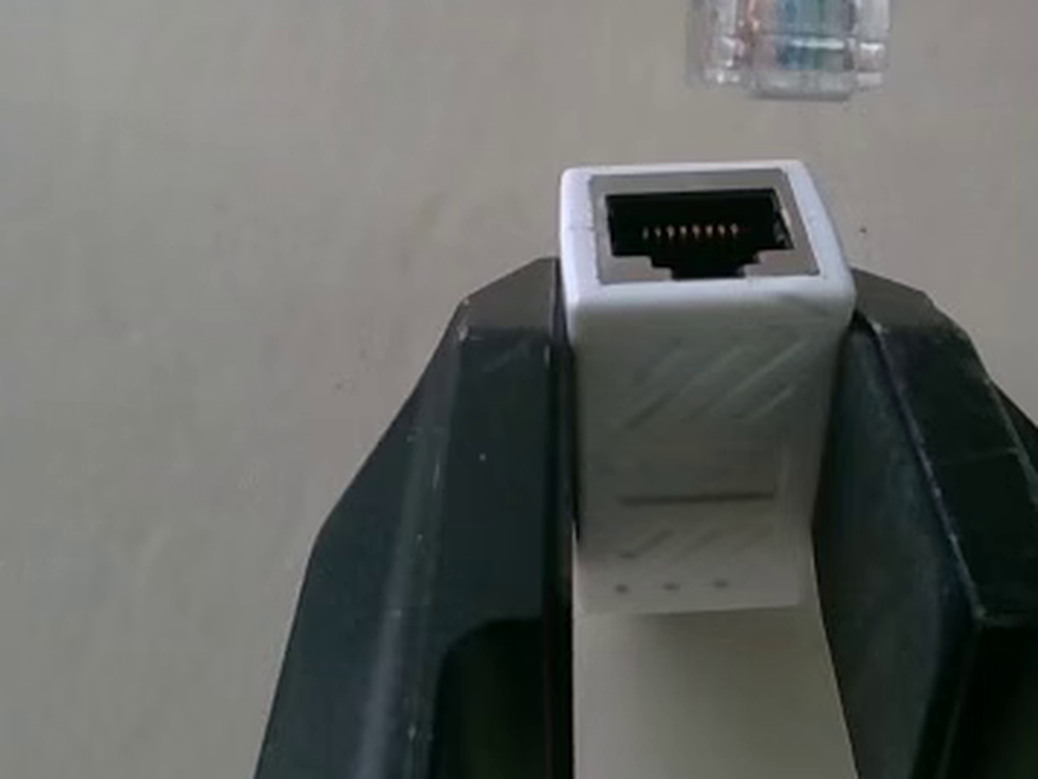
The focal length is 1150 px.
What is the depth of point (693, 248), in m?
0.09
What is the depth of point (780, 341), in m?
0.08
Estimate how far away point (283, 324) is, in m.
0.11
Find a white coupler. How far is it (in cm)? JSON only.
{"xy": [705, 382], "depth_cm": 8.3}
